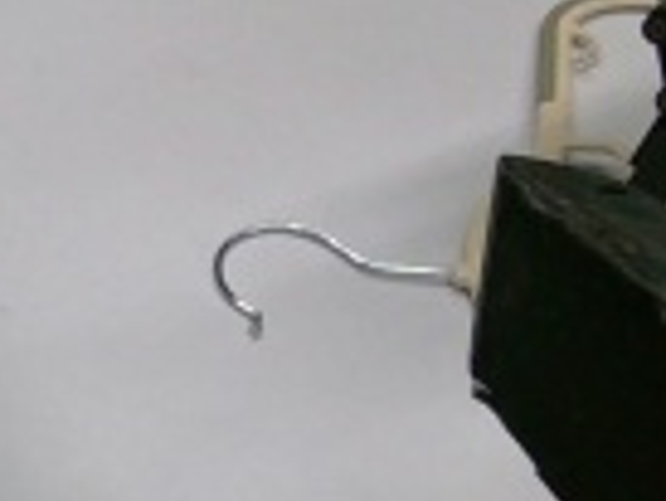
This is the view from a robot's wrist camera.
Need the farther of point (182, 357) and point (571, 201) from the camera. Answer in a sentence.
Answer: Point (182, 357) is further away.
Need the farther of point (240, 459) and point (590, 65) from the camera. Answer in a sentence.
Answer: Point (590, 65) is further away.
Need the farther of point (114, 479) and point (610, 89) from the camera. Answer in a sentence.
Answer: Point (610, 89) is further away.
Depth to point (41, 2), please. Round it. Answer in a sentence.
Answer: I'd estimate 45 cm.
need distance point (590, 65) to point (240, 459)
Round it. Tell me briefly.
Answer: Close to 27 cm.
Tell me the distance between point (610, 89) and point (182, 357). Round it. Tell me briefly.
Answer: Close to 25 cm.
